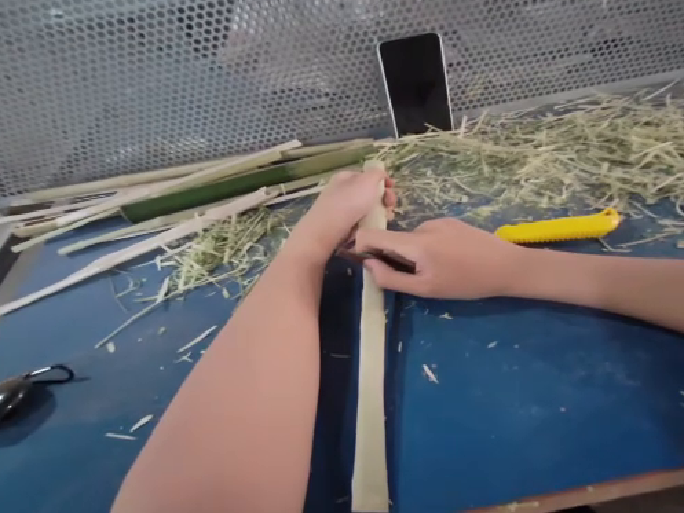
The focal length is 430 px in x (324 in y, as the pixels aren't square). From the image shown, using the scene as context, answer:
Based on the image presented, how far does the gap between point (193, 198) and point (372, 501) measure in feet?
1.569

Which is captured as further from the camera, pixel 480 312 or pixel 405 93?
pixel 405 93

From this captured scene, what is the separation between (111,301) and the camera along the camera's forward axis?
0.454 metres

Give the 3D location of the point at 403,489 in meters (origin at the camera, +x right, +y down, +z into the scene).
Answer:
(0.037, 0.187, 0.248)

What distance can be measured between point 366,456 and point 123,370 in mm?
235

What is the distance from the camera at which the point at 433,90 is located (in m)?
0.566

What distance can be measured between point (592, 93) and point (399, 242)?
555mm

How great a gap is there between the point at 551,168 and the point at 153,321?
0.485 meters

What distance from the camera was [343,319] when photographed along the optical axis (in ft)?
1.246

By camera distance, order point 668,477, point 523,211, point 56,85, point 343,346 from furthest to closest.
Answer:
point 56,85
point 523,211
point 343,346
point 668,477

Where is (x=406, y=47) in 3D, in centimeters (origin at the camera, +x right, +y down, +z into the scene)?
(8.3, -34.7, 54.3)

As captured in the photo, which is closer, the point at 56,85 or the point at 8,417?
the point at 8,417

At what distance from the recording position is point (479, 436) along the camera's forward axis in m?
0.266

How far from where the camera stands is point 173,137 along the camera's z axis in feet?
2.047

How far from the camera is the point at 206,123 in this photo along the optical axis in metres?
0.608

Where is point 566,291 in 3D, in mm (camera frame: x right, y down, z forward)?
(172, 36, 314)

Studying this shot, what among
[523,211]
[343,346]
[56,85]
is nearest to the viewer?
[343,346]

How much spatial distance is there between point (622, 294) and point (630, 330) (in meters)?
0.042

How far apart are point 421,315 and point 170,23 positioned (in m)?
0.506

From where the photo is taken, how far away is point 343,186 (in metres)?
0.427

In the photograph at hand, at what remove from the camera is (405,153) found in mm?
585

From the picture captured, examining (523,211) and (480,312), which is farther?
(523,211)

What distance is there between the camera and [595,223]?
0.391 meters
